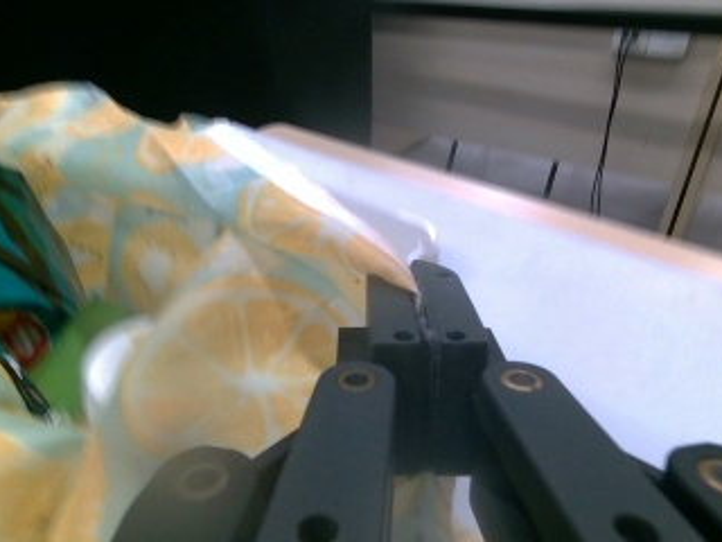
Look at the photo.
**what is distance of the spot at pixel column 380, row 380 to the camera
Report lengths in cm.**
7.0

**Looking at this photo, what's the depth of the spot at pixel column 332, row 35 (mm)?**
1323

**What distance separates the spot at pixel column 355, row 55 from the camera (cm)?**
140.2

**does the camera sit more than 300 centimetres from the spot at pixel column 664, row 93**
No.

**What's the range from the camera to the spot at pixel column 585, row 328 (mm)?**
341

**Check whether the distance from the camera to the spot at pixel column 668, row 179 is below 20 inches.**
No.

